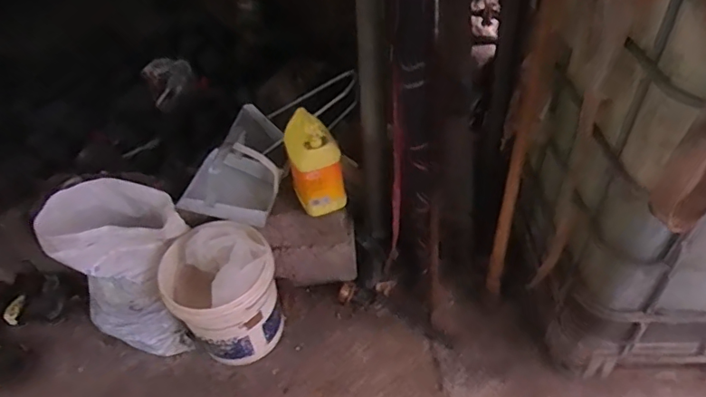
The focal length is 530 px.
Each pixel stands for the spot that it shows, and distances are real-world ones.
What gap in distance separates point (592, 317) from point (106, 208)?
1374 millimetres

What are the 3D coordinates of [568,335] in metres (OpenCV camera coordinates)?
(0.585, 0.372, 1.429)

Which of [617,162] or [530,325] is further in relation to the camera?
[530,325]

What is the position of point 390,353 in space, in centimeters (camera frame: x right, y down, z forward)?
(11.6, 47.7, 162.9)

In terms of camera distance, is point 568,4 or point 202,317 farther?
point 202,317

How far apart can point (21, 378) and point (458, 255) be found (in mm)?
1452

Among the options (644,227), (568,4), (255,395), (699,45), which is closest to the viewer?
(699,45)

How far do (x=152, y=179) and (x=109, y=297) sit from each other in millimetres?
437

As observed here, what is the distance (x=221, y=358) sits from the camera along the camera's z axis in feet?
5.251

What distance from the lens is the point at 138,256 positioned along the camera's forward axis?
4.861ft

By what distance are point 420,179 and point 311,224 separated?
36.7 cm

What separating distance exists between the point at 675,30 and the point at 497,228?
779 mm

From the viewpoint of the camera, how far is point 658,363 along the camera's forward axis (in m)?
1.412

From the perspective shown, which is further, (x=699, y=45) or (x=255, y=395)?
(x=255, y=395)

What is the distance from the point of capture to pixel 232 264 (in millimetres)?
1430

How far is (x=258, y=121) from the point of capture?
6.518 ft

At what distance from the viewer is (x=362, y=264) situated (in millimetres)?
1773

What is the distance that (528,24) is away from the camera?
1.290m

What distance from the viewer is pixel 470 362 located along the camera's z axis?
1.572 m

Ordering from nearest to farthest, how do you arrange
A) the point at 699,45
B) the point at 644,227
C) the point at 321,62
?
the point at 699,45, the point at 644,227, the point at 321,62

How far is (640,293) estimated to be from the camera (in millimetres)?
1216

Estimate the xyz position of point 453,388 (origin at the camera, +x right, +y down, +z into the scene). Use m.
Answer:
(0.291, 0.546, 1.518)

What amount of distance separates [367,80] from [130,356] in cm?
111.8
